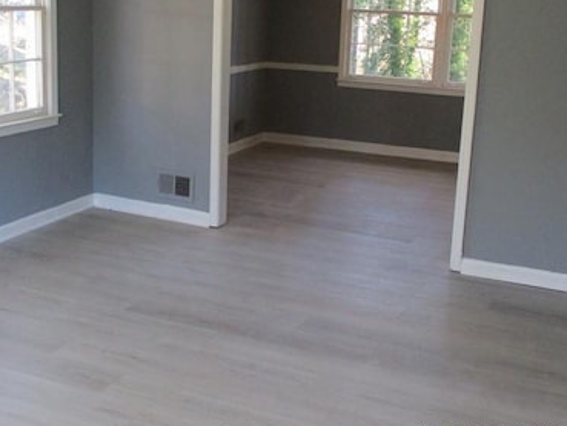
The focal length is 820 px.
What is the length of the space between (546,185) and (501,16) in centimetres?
95

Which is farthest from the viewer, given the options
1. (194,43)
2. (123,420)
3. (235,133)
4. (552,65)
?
(235,133)

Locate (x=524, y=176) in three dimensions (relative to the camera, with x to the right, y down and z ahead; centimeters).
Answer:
(132, -21, 460)

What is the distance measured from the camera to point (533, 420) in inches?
126

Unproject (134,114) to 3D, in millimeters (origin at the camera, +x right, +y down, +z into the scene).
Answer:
(-1013, -668, 5515)

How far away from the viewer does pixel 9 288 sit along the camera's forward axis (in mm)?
4186

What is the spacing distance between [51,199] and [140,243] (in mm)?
773

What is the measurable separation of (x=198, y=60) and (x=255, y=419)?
280cm

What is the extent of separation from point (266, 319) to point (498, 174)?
1601mm

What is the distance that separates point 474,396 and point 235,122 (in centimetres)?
503

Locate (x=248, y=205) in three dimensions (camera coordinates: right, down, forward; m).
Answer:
(-0.26, -0.06, 6.08)

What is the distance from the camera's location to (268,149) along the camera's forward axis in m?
8.19

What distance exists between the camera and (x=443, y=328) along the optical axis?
403 centimetres

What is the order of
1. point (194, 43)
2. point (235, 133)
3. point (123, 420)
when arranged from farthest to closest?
point (235, 133) > point (194, 43) > point (123, 420)

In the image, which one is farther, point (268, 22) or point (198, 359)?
point (268, 22)

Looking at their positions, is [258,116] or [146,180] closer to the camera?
[146,180]

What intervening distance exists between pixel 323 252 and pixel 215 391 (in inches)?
75.7

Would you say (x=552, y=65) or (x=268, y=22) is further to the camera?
(x=268, y=22)

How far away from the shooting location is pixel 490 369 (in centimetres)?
361

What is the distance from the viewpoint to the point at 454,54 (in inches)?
309

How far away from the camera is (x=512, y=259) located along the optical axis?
4.72m

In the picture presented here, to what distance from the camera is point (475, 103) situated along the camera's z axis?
4590mm

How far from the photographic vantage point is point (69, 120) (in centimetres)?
539
